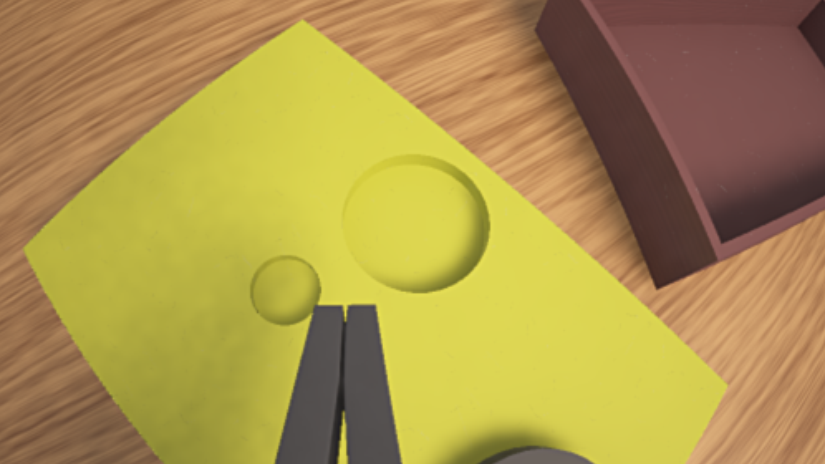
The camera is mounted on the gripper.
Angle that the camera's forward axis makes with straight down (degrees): 21
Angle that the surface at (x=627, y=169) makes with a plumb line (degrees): 0
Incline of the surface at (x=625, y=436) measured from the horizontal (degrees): 0
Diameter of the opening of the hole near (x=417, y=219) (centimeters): 5
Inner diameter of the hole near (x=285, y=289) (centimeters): 2
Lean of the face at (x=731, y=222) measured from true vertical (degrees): 90
